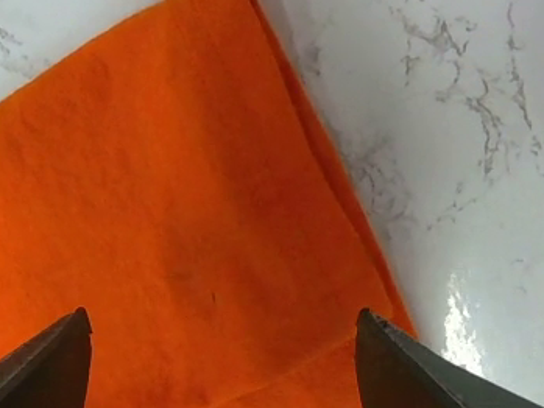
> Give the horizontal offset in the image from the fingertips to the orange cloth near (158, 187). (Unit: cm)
1.9 cm left
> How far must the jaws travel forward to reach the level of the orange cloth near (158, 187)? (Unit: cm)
5.1 cm
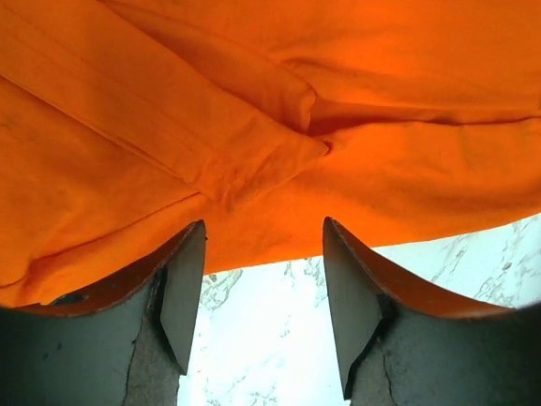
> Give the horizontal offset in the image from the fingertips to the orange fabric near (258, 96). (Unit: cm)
0.3 cm left
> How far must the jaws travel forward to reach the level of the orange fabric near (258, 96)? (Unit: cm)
7.8 cm
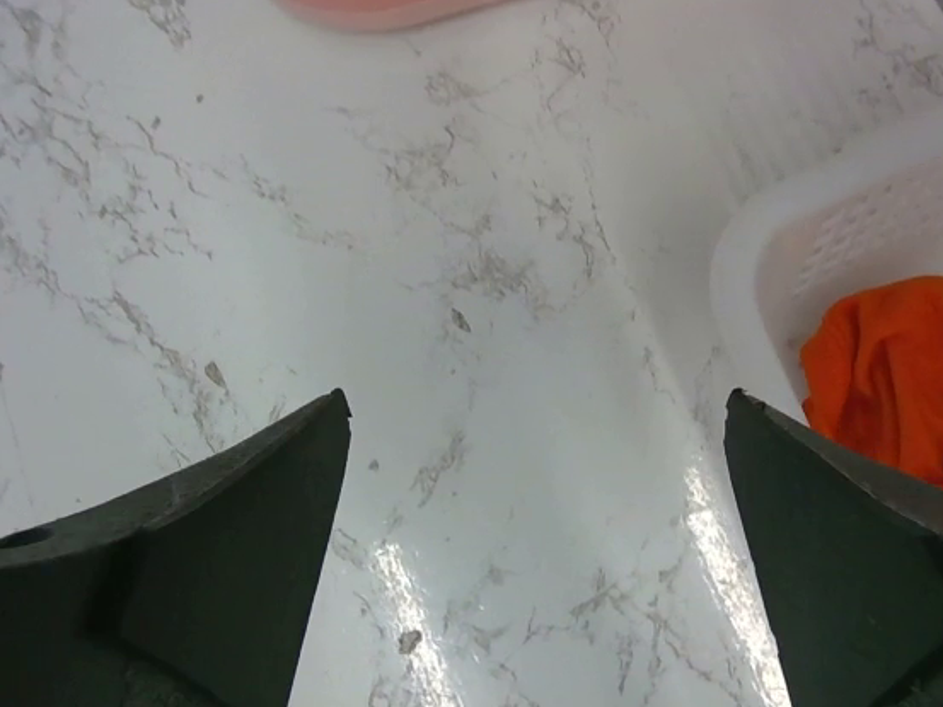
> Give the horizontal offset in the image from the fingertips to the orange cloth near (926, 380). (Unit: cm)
14.7 cm right
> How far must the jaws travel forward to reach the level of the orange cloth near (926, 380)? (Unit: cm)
6.1 cm
